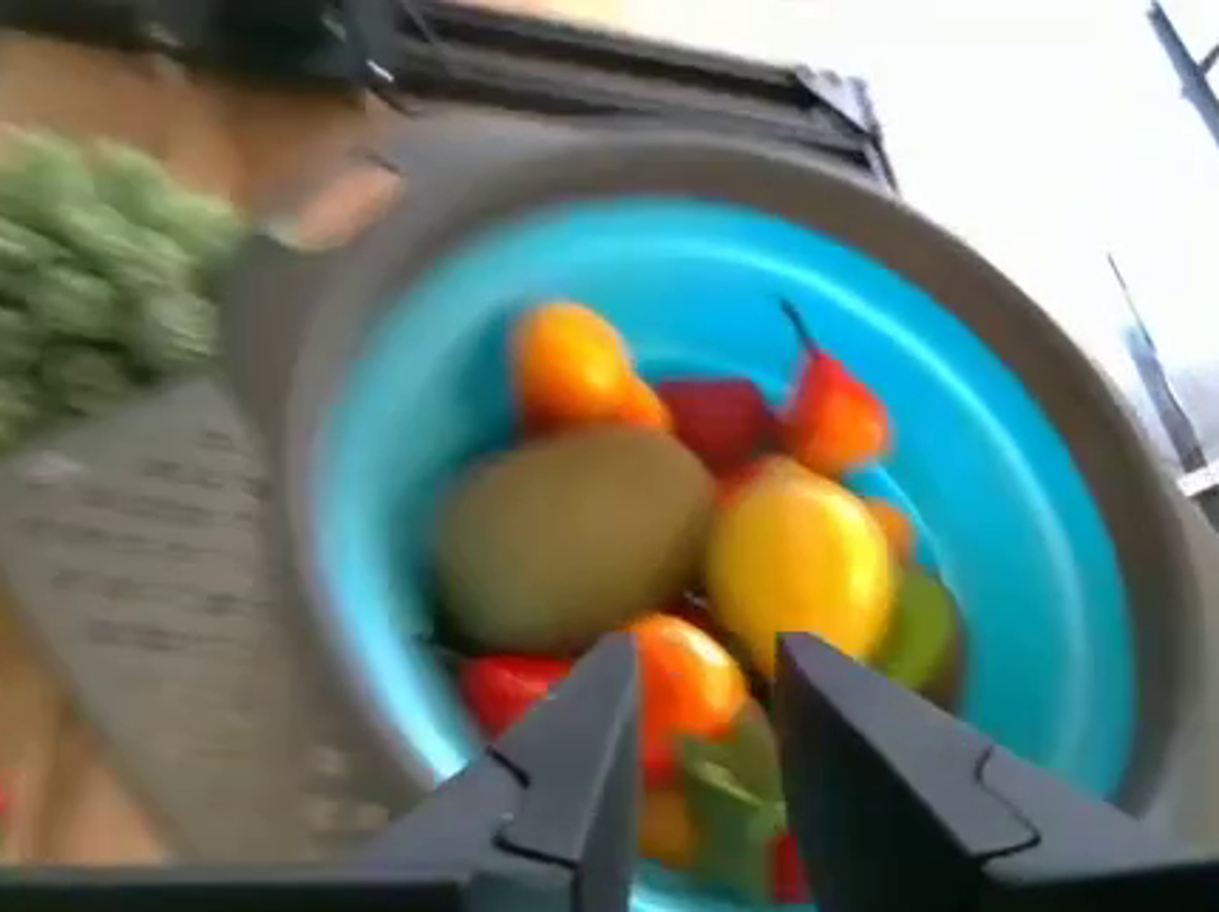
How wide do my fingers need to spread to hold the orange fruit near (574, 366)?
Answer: 2.8 centimetres
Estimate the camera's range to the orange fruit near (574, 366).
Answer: 22.1 centimetres
